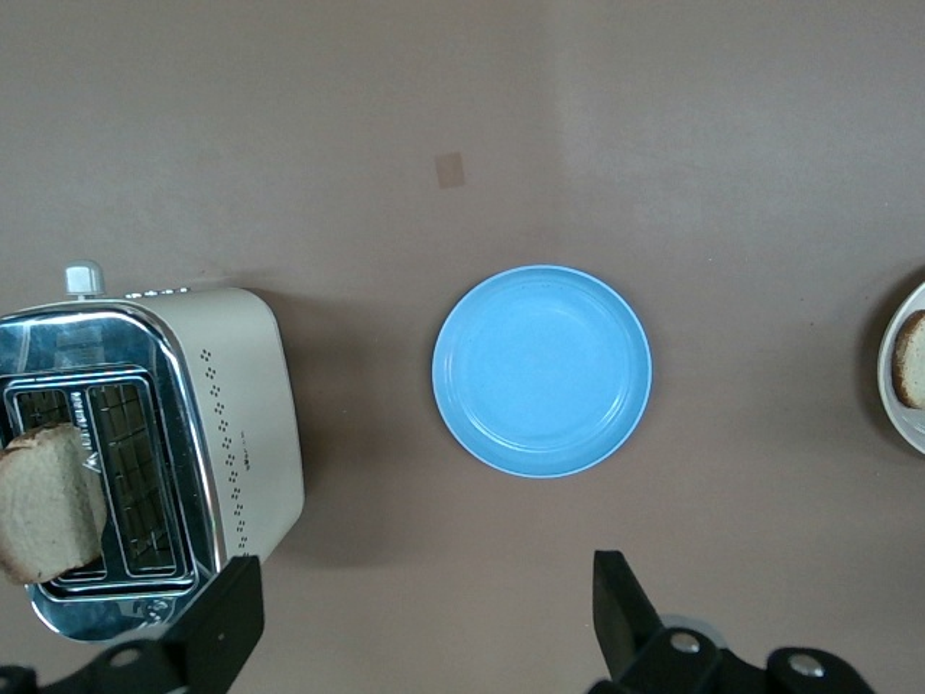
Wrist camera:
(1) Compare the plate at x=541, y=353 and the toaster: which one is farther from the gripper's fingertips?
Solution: plate
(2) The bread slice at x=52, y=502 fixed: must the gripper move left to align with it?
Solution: yes
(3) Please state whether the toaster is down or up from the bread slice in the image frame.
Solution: up
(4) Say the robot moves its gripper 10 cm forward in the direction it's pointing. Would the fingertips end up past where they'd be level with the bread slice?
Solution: no
